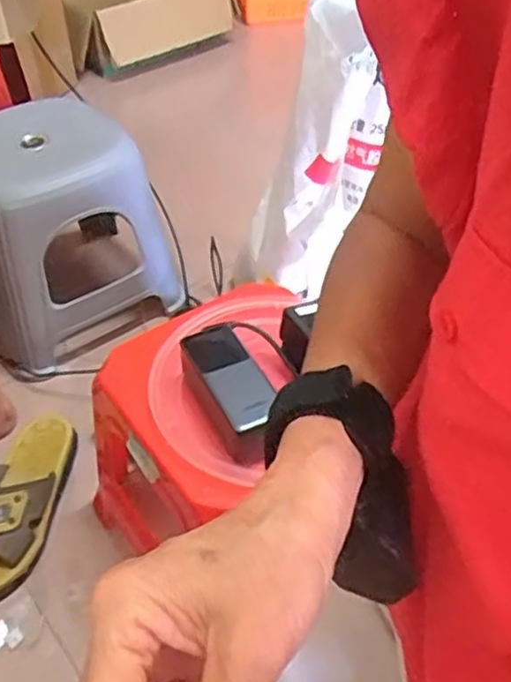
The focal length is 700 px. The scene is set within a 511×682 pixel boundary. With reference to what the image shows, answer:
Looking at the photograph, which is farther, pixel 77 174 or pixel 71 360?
pixel 71 360

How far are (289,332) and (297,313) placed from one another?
0.067 feet

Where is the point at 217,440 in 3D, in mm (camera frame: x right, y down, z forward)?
(-35, 92, 646)

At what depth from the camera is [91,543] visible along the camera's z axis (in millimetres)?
880

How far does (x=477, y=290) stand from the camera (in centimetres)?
25.3

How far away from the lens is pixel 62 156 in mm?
1032

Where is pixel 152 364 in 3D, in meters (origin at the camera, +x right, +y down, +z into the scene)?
(-0.106, 0.024, 0.713)

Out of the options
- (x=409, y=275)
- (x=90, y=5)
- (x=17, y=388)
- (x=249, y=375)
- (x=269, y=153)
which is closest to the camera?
(x=409, y=275)

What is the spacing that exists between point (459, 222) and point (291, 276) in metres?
0.622

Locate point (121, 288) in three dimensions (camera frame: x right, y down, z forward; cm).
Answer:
(-20.9, -8.3, 107.5)

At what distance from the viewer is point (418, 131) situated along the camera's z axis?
0.258 metres

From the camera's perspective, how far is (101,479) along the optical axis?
0.913m

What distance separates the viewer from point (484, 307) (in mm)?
254

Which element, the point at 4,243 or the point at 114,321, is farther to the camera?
the point at 114,321

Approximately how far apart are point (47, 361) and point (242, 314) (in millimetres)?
472

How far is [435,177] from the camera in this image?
27.5 cm

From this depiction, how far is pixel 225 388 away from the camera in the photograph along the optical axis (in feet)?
2.061

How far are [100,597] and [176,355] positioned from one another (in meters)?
0.490

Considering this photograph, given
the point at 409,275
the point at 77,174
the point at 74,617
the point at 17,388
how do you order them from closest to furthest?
1. the point at 409,275
2. the point at 74,617
3. the point at 77,174
4. the point at 17,388

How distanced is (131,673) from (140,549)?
26.08 inches

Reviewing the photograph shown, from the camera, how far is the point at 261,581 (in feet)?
0.749

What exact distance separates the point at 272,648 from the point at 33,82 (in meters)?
1.596

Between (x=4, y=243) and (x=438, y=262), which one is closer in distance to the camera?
(x=438, y=262)
